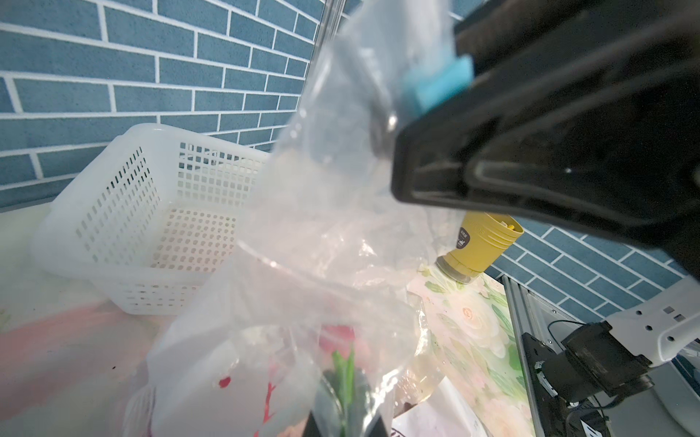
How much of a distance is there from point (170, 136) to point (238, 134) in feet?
0.770

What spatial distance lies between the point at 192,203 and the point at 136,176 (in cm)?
9.4

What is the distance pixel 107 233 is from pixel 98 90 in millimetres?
202

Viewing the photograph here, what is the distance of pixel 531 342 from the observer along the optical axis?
49.5 centimetres

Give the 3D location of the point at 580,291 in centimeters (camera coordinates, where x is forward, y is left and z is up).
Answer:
(61.9, -60.5, -13.5)

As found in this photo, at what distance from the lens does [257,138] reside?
24.51 inches

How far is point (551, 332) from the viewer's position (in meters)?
0.560

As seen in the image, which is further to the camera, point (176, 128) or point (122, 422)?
point (176, 128)

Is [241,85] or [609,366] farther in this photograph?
[241,85]

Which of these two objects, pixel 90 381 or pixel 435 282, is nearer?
pixel 90 381

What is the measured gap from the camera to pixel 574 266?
1.975 ft

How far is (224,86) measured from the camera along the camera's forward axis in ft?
1.526

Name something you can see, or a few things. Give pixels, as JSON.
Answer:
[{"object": "bag", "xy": [333, 211]}]

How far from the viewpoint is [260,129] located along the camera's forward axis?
614 millimetres

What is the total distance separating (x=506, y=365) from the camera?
0.436m

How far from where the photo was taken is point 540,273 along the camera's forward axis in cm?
63.9

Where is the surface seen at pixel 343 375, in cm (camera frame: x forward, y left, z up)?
(8.9, -0.1, -4.8)

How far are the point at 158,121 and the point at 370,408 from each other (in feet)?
1.651
